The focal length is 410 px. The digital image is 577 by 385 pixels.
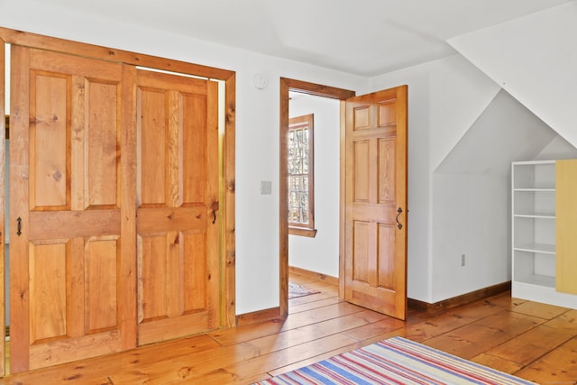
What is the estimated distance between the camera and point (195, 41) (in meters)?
3.22

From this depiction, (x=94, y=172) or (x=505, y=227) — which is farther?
(x=505, y=227)

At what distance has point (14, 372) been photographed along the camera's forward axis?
8.34 ft

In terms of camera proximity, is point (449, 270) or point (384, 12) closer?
point (384, 12)

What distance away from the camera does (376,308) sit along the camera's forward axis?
12.6 feet

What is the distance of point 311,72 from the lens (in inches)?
154

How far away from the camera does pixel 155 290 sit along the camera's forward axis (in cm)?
308

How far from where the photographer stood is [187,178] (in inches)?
126

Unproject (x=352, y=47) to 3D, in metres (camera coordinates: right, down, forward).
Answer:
(0.53, -1.21, 3.39)

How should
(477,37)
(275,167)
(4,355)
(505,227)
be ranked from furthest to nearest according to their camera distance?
(505,227) > (275,167) > (477,37) > (4,355)

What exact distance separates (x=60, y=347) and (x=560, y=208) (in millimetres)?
4453

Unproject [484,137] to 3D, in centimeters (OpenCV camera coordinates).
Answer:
(188, -53, 390)

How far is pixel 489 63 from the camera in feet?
9.66

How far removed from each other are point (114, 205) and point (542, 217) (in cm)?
412

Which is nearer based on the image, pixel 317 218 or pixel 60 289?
pixel 60 289

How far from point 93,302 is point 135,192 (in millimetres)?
812

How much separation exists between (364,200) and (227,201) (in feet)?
4.62

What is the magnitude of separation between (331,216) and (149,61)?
2869 millimetres

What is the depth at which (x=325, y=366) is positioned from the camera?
2646mm

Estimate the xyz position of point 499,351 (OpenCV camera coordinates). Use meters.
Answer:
(1.50, 1.13, 2.90)

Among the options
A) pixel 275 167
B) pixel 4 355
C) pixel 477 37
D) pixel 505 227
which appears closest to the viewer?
pixel 4 355

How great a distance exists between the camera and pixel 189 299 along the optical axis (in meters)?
3.24

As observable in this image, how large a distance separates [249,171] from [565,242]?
3.14 metres
